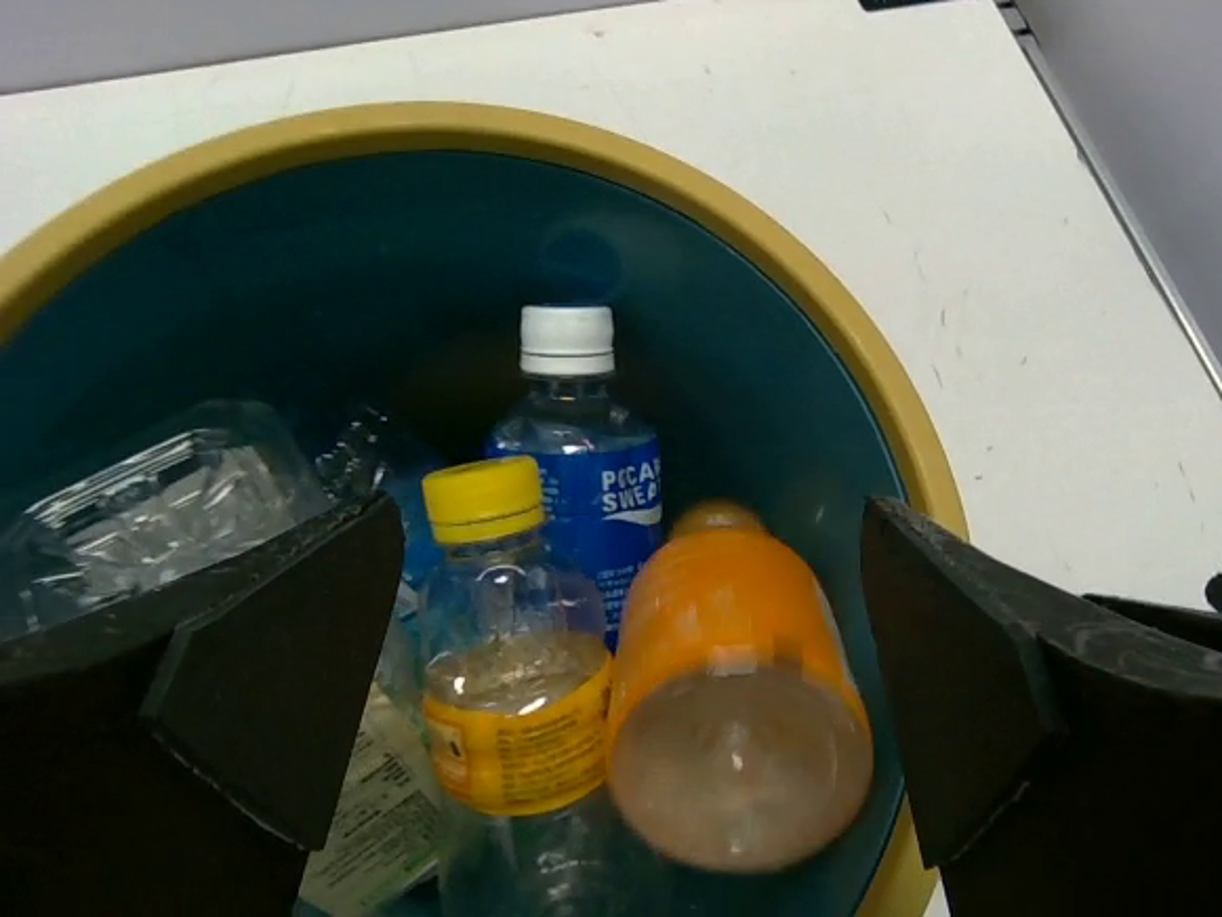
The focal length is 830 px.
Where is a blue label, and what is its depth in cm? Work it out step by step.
Position in the image: (600, 495)
Edges: (596, 452), (616, 634)
Apparent size = √((616 - 596)² + (634 - 452)²) = 183 px
Actual size ≈ 5.6 cm
Distance from the camera = focal length · actual size / apparent size = 830 · 5.6 / 183 = 25.4 cm
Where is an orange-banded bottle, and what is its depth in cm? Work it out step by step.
Position in the image: (512, 621)
Edges: (425, 697), (609, 682)
Apparent size = √((609 - 425)² + (697 - 682)²) = 185 px
Actual size ≈ 4.9 cm
Distance from the camera = focal length · actual size / apparent size = 830 · 4.9 / 185 = 22.0 cm
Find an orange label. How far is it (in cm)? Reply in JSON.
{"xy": [507, 764], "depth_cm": 20.9}
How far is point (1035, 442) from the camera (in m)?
0.52
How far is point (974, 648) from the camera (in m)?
0.10
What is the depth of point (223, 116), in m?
0.52
